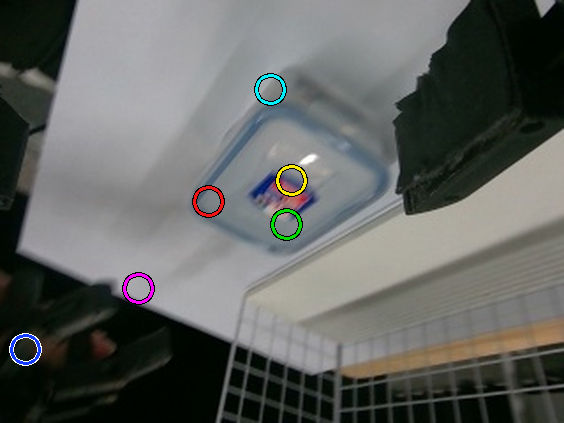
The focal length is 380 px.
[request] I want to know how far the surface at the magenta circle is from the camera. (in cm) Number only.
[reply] 51.2
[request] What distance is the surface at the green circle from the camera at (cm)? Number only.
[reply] 27.4
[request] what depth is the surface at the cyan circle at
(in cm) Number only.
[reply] 24.6
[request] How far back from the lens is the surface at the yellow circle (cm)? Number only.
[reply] 23.6
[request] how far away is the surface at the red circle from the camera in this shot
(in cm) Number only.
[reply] 26.8
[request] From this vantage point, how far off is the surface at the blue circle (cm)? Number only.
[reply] 21.3
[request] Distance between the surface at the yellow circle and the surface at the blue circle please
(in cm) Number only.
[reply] 18.9
